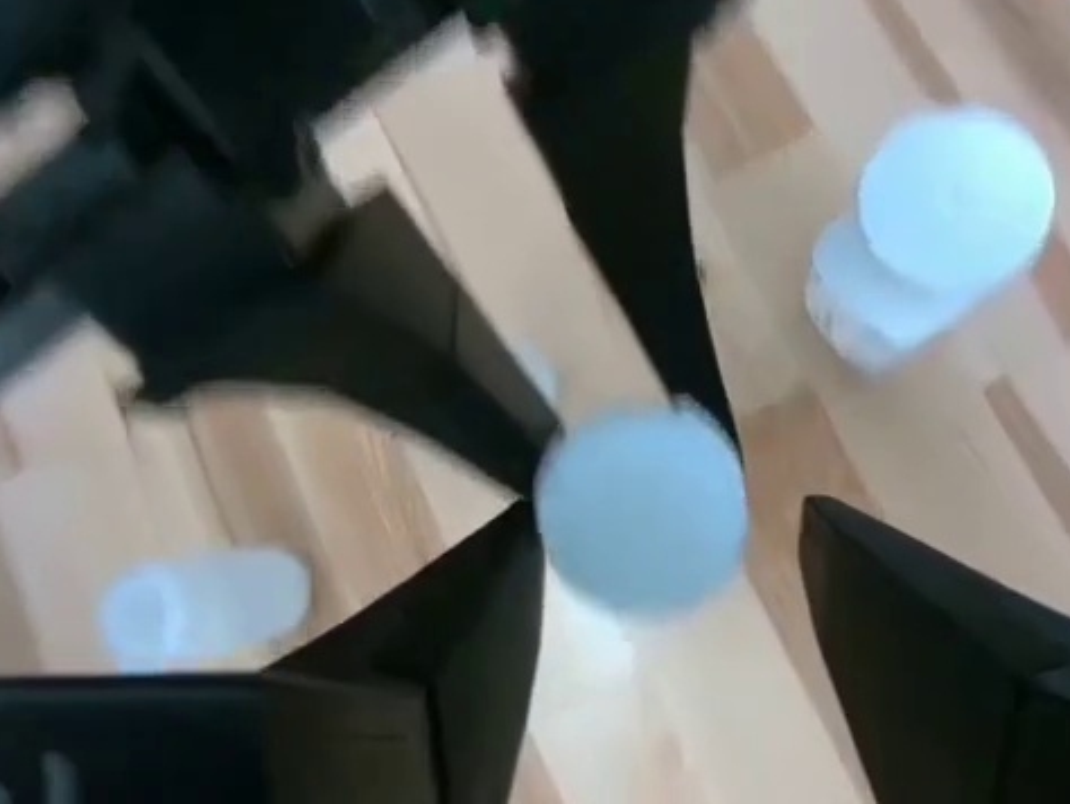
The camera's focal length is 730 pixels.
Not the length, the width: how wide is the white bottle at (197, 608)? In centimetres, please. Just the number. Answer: 3.0
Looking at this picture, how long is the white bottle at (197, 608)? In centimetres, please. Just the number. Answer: 6.3
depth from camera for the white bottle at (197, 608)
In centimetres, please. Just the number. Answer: 21.0
